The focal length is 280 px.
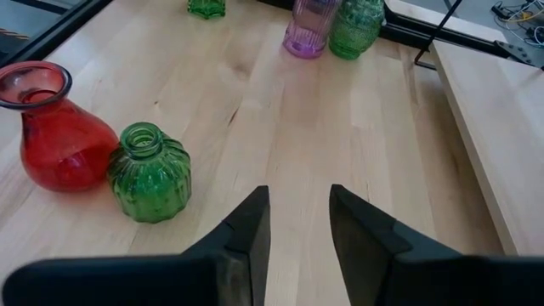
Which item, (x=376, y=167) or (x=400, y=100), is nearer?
(x=376, y=167)

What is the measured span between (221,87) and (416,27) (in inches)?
16.55

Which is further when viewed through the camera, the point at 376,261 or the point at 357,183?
the point at 357,183

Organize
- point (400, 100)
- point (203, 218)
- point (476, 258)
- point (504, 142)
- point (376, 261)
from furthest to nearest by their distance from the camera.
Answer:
point (400, 100) → point (504, 142) → point (203, 218) → point (376, 261) → point (476, 258)

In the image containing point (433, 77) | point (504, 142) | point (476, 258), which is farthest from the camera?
point (433, 77)

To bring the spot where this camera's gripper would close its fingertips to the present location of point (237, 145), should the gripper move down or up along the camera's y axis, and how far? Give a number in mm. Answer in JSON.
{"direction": "up", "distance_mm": 28}

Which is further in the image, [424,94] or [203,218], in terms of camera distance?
[424,94]

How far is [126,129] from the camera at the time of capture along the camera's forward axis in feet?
0.627

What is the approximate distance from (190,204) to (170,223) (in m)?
0.024

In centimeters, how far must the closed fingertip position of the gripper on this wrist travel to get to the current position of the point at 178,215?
16.6

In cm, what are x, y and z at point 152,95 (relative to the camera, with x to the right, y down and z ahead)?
(-13.7, -6.7, 31.8)

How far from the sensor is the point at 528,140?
343 mm

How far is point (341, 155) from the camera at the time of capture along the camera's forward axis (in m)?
0.323

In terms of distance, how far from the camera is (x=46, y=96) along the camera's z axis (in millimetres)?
186

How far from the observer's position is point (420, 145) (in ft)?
1.174

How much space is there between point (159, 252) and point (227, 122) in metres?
0.154

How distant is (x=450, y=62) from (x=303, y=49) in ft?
0.738

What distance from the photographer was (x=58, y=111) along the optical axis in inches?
7.48

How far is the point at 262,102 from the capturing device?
34.8 centimetres

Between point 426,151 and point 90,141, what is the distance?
36.8cm

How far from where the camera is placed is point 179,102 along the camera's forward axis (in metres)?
0.320

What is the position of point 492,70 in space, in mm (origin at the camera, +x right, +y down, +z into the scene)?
(347, -132, 432)

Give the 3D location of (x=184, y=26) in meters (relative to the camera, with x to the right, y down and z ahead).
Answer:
(-0.128, -0.188, 0.408)

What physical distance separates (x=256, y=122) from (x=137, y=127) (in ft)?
0.499

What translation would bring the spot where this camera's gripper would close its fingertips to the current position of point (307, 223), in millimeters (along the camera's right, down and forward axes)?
(23, 47, 154)

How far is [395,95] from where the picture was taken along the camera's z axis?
0.412 m

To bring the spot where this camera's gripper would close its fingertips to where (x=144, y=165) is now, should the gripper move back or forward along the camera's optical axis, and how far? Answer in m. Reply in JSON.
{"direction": "forward", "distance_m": 0.091}
